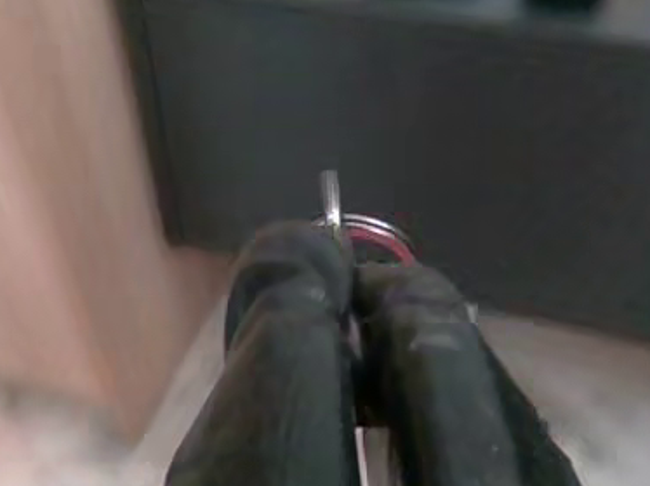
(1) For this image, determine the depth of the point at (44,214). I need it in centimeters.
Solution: Approximately 61.9 centimeters.
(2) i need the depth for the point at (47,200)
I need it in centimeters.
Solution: Its depth is about 61.7 centimeters.
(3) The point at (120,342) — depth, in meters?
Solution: The point at (120,342) sits about 0.799 meters away.
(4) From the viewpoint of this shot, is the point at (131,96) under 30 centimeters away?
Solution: No
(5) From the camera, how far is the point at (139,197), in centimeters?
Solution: Its depth is about 77.6 centimeters.
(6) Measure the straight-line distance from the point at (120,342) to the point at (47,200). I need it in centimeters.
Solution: Just about 23.8 centimeters.
